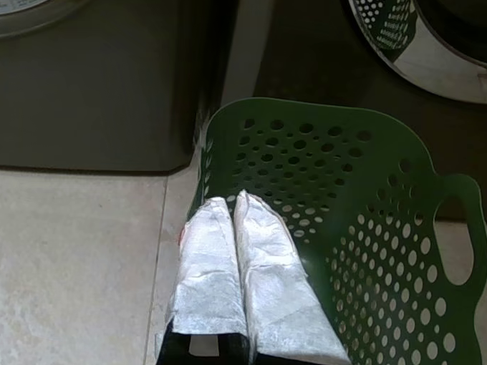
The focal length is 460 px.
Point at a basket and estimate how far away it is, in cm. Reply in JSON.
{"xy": [378, 256], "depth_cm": 63.5}
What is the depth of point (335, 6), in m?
0.548
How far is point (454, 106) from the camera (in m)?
0.633
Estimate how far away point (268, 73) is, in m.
0.647
